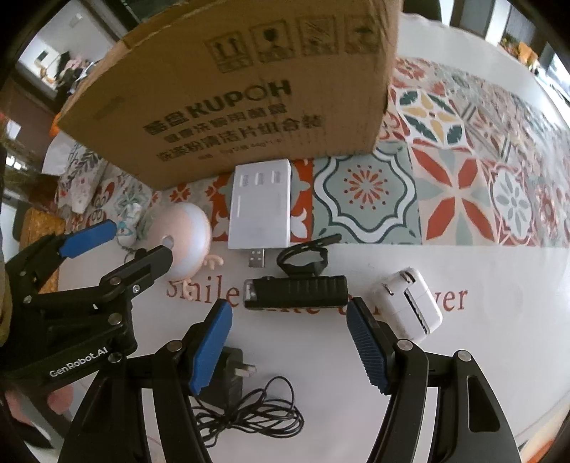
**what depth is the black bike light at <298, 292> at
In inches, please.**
5.5 in.

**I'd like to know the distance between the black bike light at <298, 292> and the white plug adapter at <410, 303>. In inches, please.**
2.8 in.

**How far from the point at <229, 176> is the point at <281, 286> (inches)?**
4.8 in.

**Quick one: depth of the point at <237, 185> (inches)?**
6.9 in.

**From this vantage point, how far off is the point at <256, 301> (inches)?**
5.6 in.

